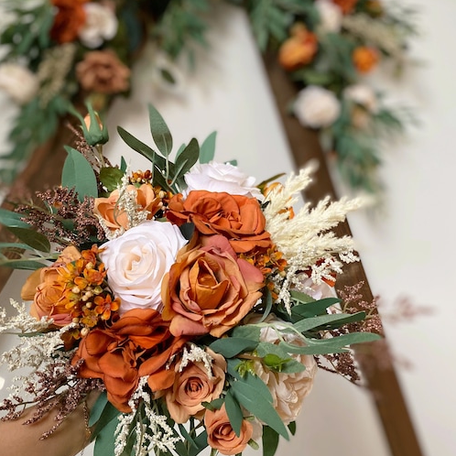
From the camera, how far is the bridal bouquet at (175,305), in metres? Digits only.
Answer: 0.669
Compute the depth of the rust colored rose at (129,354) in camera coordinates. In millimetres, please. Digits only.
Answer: 681
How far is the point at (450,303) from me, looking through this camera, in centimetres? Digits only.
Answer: 142.7
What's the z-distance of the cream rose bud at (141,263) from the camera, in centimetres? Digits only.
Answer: 67.8
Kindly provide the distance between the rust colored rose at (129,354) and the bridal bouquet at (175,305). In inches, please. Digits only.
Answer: 2.4
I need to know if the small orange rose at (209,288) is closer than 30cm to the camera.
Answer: nope
